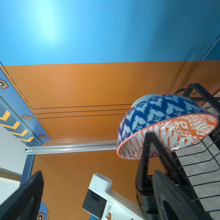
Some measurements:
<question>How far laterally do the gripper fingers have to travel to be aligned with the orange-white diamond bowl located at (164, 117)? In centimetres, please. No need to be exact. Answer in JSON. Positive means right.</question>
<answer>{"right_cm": 8}</answer>
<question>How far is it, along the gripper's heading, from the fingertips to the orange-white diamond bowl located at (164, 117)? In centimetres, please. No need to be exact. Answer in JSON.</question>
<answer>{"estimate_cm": 6}</answer>
